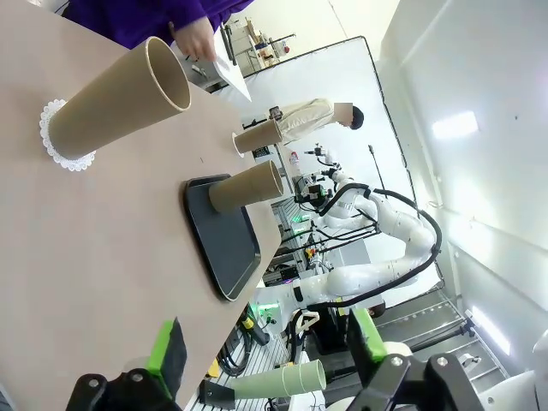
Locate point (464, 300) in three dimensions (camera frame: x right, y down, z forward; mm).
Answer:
(2626, 1187, 3482)

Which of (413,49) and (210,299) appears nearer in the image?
(210,299)

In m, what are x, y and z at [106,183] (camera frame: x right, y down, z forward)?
(-0.213, -0.038, 0.368)

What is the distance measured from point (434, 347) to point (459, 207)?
1.681 meters

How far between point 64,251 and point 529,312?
10.368ft

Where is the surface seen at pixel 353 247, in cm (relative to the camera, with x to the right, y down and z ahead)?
(75.1, 30.7, 268.9)

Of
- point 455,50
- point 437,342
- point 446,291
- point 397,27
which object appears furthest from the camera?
point 446,291

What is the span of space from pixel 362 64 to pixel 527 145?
9.561 feet

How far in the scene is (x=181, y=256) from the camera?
0.501 m

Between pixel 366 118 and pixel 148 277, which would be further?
pixel 366 118

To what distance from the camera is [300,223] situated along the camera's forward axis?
256.1 centimetres

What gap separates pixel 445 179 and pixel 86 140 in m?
4.094

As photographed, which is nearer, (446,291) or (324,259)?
(324,259)

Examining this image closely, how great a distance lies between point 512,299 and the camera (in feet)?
7.451

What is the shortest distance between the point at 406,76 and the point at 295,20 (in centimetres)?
204.9

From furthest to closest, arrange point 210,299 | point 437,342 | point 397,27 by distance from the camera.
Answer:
point 397,27 → point 437,342 → point 210,299

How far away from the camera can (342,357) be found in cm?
328.5

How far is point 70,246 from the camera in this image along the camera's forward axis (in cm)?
27.9

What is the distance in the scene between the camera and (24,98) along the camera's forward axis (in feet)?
0.813

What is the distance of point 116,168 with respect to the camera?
39.7 cm

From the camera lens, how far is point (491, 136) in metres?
2.194

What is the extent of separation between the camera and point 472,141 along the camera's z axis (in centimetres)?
259.2

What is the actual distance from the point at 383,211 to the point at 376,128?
10.934 ft
